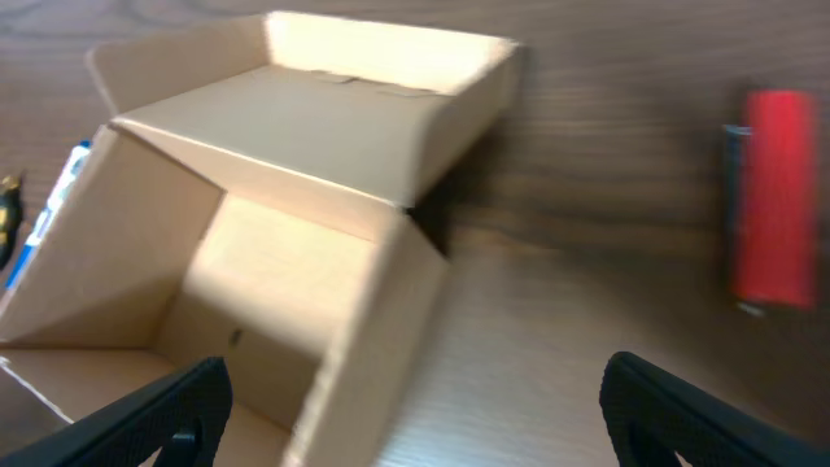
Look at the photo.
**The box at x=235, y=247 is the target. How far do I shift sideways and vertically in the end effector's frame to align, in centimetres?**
Shift 12.8 centimetres to the left and 6.4 centimetres down.

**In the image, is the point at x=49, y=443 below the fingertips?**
Yes.

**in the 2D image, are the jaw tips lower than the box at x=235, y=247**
Yes.

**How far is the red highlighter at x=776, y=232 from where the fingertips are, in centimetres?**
I estimate 19.6 centimetres.

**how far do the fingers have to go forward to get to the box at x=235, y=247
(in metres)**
That'd be 0.198 metres.

